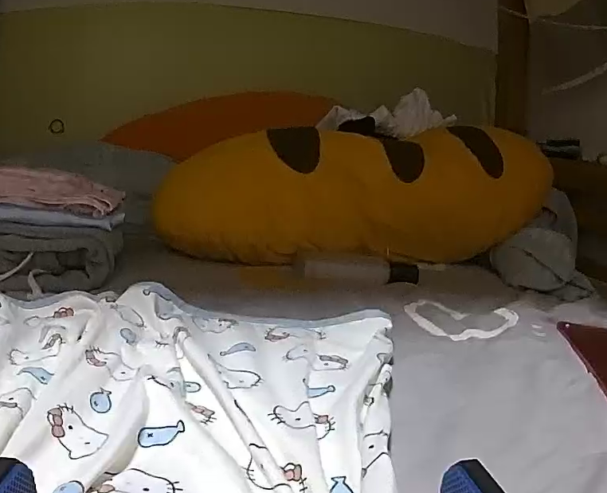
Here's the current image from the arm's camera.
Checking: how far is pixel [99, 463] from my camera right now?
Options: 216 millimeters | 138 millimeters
216 millimeters
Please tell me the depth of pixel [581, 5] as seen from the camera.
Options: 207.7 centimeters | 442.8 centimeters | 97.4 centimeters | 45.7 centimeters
97.4 centimeters
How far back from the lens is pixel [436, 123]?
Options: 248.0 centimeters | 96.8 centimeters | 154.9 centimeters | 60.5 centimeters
96.8 centimeters
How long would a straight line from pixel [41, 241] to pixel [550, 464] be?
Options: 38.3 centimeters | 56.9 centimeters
56.9 centimeters
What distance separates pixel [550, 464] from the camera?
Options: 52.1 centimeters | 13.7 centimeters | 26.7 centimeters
26.7 centimeters
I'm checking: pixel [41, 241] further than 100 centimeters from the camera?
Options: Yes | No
No
